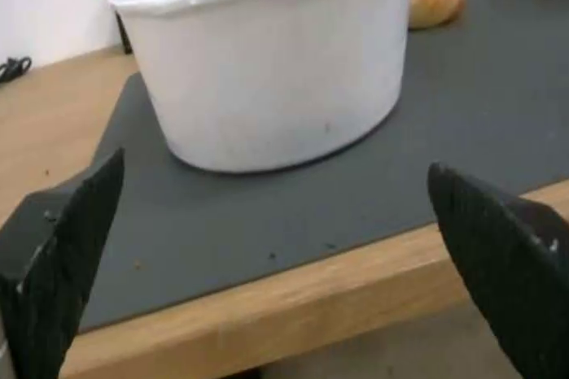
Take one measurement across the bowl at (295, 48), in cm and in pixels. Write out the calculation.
Real size: about 17.0 cm
Edges: (149, 94), (407, 14)
Size in pixels = sqrt((407 - 149)^2 + (94 - 14)^2) = 270 px
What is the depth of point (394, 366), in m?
1.10
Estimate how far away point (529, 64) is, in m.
0.28
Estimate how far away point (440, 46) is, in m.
0.35
